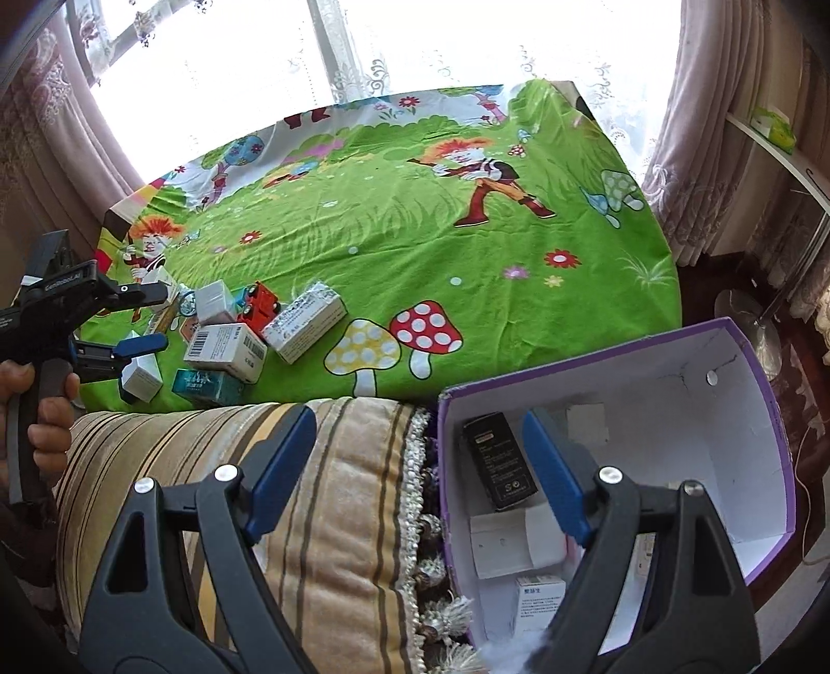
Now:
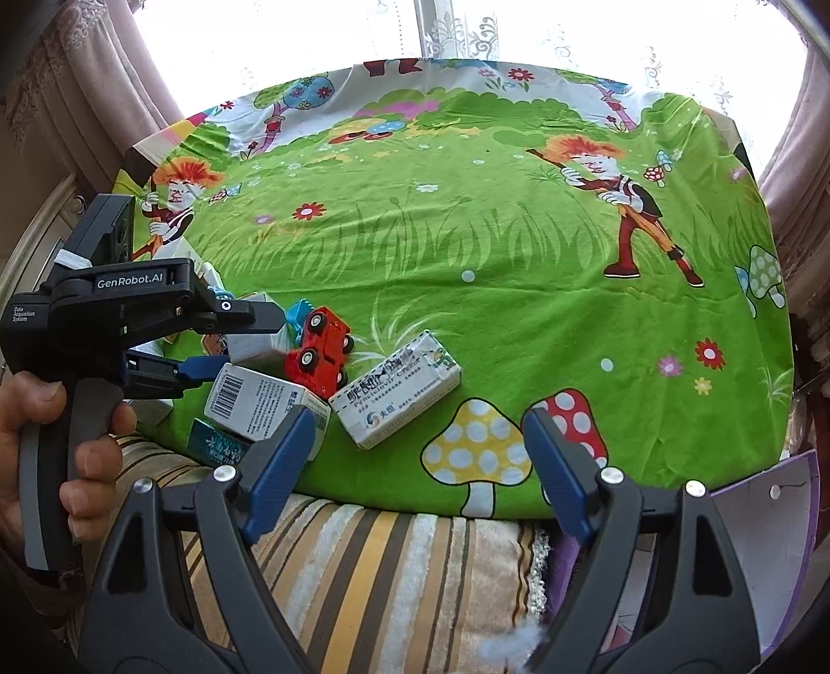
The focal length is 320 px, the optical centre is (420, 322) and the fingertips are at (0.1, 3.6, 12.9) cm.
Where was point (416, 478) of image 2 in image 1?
[321, 376]
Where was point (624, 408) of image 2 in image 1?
[473, 306]
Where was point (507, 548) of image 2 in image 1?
[379, 408]
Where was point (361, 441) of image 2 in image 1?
[283, 355]
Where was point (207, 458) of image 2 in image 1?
[184, 393]
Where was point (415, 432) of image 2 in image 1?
[320, 348]
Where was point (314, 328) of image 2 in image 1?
[251, 294]
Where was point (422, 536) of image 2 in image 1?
[314, 404]
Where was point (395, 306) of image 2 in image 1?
[306, 278]
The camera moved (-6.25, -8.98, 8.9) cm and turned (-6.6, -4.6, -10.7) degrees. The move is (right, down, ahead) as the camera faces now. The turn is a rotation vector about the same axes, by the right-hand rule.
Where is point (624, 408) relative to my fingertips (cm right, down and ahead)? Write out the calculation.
Same point in image 1: (473, 306)
Lens distortion: too large to triangulate
Estimated depth ≈ 17.2 cm
Right of the camera ≈ 13.4 cm
Down from the camera ≈ 5.6 cm
Offset = (right, down, depth) − fingertips = (13.4, 5.6, 17.2) − (0.1, 3.6, 12.9) = (13.3, 2.0, 4.3) cm
Between the fingers? no
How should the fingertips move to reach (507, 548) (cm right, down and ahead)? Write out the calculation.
Same point in image 1: (379, 408)
Lens distortion: too large to triangulate
Estimated depth ≈ 13.4 cm
Right of the camera ≈ 4.6 cm
Down from the camera ≈ 12.0 cm
Offset = (right, down, depth) − fingertips = (4.6, 12.0, 13.4) − (0.1, 3.6, 12.9) = (4.5, 8.4, 0.5) cm
Between the fingers? no
